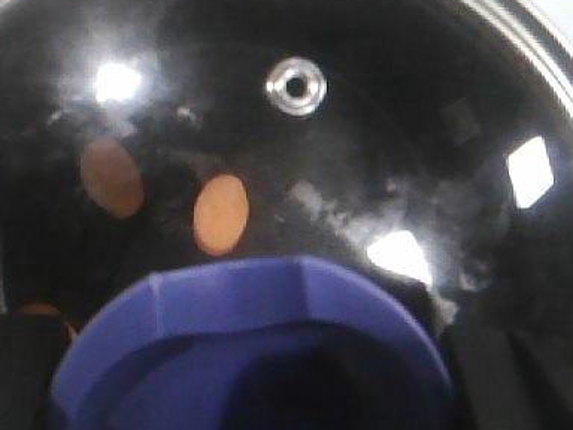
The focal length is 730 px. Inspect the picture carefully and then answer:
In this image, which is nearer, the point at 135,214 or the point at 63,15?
the point at 63,15

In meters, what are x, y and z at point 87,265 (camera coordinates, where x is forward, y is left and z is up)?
(0.248, 0.068, -0.017)

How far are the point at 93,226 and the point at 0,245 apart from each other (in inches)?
1.18

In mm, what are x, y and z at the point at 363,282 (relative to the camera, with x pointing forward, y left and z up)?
(96, -10, -9)

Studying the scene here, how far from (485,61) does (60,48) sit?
101 millimetres

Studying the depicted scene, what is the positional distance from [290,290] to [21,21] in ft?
0.312

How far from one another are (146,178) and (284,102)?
0.172 feet

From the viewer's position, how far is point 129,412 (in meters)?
0.102

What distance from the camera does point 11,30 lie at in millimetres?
154

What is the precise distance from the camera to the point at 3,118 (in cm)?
18.8

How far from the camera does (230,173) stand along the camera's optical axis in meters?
0.248

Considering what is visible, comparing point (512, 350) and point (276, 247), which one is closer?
point (512, 350)

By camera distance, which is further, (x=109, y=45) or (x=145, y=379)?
(x=109, y=45)

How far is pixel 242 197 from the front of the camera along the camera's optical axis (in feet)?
0.824

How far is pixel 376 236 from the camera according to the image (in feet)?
0.859

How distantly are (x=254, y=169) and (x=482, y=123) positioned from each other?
0.082 metres

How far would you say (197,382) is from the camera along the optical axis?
4.03 inches

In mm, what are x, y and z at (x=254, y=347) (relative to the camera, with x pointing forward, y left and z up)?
(102, 4, -18)

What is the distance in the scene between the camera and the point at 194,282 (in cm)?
9.6

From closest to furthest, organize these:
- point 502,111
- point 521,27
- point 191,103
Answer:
point 521,27
point 502,111
point 191,103

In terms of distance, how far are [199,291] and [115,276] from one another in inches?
6.28

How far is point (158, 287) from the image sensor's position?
3.74 inches

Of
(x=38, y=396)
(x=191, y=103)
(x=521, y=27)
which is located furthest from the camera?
(x=191, y=103)
